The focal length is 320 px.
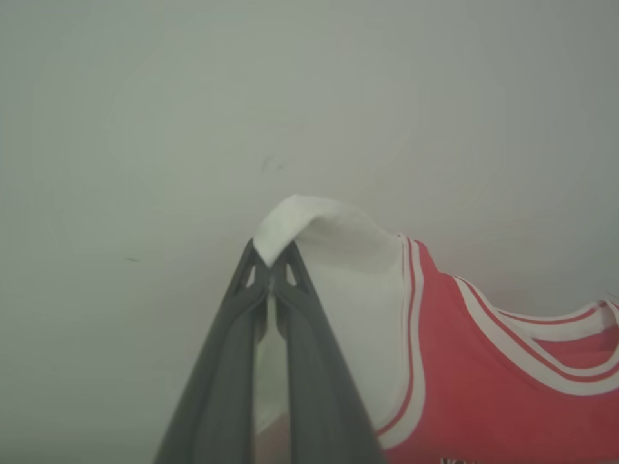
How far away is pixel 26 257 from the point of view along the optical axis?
0.818ft

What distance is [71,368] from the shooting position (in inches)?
12.14

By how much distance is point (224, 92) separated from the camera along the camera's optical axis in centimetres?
22.3

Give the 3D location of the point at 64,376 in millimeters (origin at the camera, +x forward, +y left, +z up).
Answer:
(311, 259, -154)

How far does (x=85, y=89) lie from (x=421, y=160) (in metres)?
0.265

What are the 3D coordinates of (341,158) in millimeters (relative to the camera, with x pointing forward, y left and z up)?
(259, -26, 61)

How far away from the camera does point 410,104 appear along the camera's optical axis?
0.822ft

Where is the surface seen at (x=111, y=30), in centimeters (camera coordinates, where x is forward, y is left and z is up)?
(19.5, 13.4, 13.7)

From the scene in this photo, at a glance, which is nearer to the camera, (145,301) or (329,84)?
(329,84)

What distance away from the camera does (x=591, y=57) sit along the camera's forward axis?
306 mm

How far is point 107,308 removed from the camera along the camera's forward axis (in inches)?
11.15

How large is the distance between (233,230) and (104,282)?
5.06 inches

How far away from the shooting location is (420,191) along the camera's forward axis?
0.930ft

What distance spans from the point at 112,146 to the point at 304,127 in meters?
0.147

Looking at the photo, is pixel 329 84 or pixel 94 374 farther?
pixel 94 374

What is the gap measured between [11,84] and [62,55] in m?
0.044

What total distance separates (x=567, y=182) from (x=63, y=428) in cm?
61.4

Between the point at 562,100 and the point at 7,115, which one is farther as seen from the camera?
the point at 562,100

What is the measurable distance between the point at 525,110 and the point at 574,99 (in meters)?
0.073

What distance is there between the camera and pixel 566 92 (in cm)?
31.0

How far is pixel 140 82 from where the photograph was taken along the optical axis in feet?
0.691
